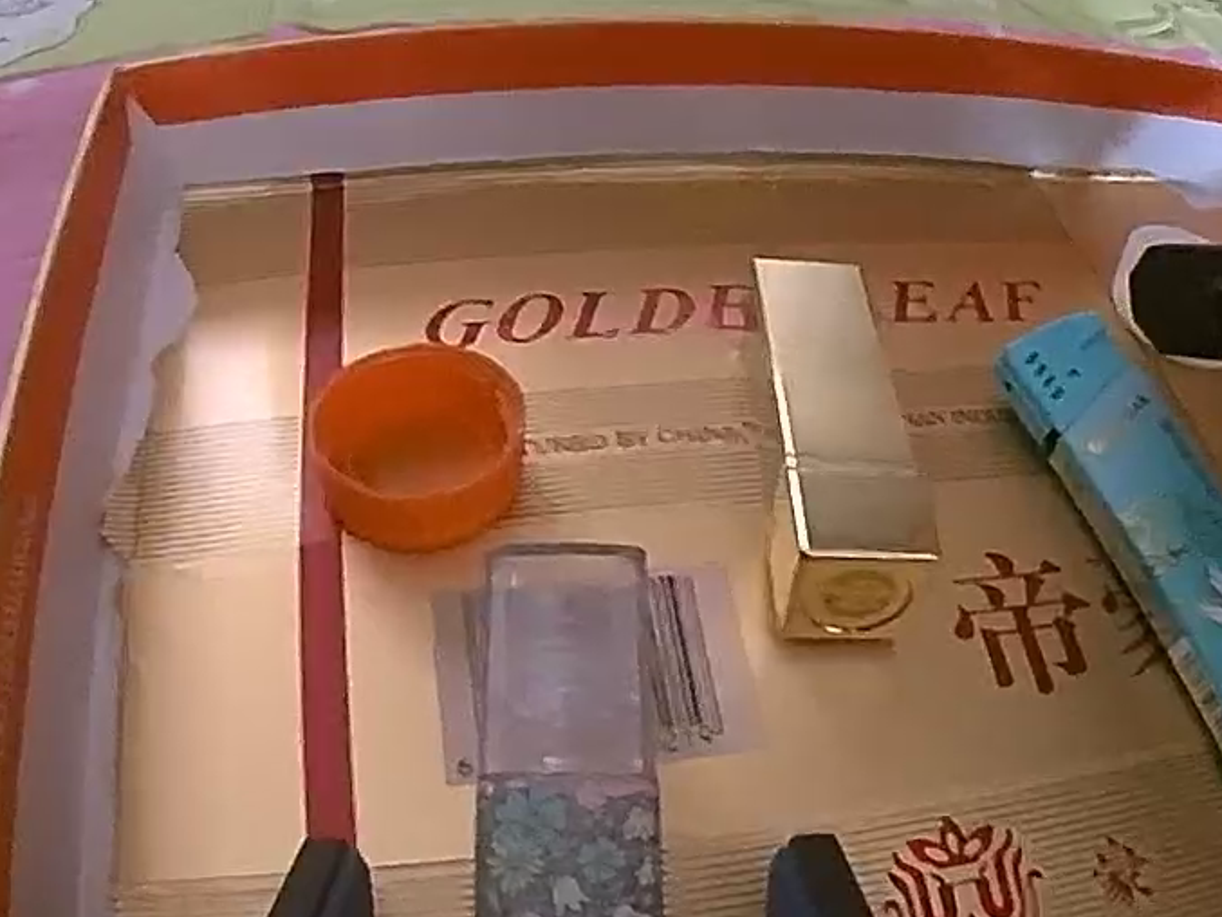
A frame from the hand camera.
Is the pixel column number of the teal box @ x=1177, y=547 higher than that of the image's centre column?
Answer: Yes
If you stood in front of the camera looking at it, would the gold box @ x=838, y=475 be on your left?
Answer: Yes
